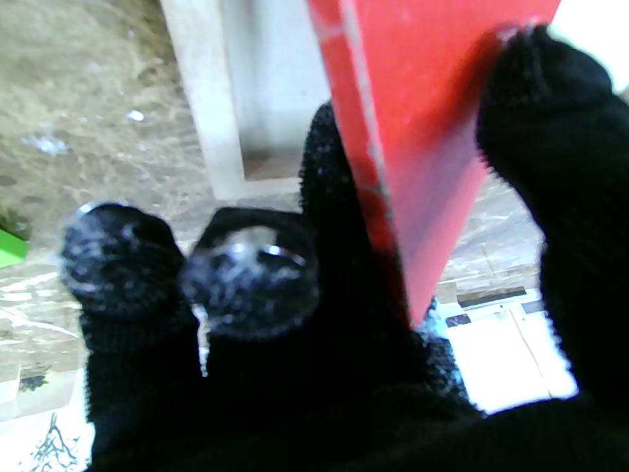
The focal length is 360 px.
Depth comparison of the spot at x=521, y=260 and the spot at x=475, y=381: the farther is the spot at x=475, y=381.
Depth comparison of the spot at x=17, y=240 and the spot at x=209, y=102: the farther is the spot at x=17, y=240.
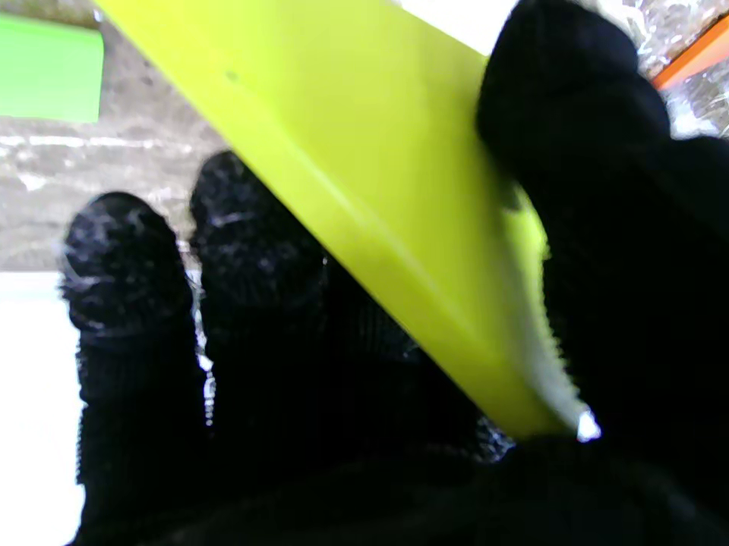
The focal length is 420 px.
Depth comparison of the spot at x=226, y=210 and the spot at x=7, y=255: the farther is the spot at x=7, y=255.
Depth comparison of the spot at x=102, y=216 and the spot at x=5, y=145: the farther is the spot at x=5, y=145.
